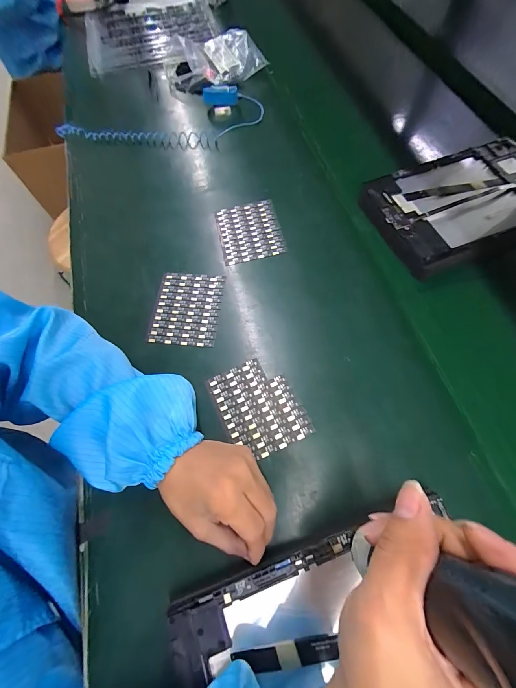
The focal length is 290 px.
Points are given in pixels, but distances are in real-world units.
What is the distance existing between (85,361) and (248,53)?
0.60 meters

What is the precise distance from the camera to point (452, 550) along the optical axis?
120 mm

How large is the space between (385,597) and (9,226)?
1241mm

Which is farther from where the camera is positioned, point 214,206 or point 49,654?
point 214,206

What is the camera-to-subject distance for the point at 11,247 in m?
0.94

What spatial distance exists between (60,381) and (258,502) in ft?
0.68

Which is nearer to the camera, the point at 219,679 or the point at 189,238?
the point at 219,679

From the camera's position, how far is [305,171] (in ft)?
1.41

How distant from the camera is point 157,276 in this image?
1.251ft

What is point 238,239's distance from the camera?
15.42 inches

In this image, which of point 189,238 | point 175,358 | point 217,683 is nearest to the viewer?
point 217,683

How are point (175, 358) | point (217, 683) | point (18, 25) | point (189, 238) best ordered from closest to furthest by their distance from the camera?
1. point (217, 683)
2. point (175, 358)
3. point (189, 238)
4. point (18, 25)

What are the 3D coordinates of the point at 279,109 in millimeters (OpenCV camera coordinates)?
(44, -486, 603)

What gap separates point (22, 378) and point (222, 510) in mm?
229

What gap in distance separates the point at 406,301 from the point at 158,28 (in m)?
0.74

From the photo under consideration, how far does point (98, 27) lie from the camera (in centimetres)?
62.6

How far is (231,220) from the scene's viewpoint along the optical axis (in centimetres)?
40.6

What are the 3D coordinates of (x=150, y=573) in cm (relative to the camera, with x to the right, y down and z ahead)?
(-9.7, 20.8, 26.4)

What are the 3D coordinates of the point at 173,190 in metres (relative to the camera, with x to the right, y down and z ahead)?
(-0.135, -0.245, 0.465)

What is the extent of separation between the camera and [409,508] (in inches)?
5.36

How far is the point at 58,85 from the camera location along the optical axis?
809 mm

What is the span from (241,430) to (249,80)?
0.63m

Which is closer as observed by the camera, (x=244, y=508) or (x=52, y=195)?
(x=244, y=508)
